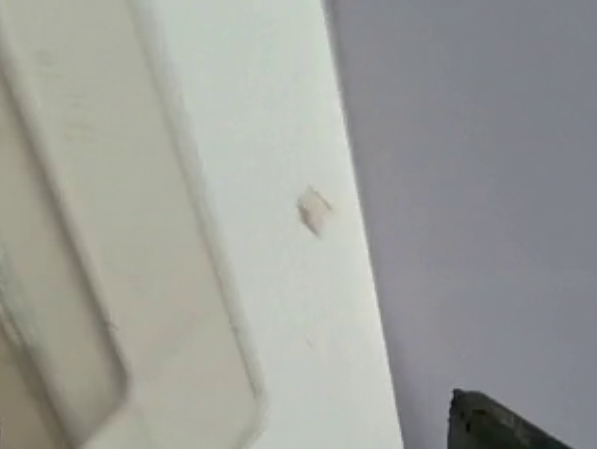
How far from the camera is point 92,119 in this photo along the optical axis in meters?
0.26

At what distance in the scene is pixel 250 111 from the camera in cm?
37.9

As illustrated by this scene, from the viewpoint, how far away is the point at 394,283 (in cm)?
49.8

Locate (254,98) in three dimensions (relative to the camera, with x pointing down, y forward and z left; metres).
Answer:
(-0.057, 0.382, 0.020)

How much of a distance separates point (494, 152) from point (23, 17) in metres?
0.26

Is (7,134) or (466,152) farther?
(466,152)

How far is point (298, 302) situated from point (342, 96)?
11.7cm

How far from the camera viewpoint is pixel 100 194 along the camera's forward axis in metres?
0.27

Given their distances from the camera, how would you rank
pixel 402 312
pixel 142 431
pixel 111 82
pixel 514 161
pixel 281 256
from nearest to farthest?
pixel 111 82 < pixel 142 431 < pixel 281 256 < pixel 514 161 < pixel 402 312

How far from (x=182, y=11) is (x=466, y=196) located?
7.60 inches

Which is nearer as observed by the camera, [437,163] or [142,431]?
[142,431]

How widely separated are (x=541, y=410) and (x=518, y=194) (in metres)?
0.14

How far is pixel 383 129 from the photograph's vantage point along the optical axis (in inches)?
17.96

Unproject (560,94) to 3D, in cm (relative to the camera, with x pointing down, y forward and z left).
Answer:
(-6.1, 40.6, -12.4)

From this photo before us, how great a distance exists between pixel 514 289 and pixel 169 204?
0.26m

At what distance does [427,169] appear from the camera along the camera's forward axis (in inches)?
17.92

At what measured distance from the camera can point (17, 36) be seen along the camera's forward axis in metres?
0.26

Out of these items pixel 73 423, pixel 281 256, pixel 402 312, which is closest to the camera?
pixel 73 423

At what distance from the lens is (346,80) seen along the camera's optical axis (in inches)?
17.80

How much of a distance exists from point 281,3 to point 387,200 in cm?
13.1

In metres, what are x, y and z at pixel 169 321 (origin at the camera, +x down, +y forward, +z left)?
(0.038, 0.320, 0.051)

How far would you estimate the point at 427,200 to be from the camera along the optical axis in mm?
464

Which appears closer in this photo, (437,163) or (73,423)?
(73,423)
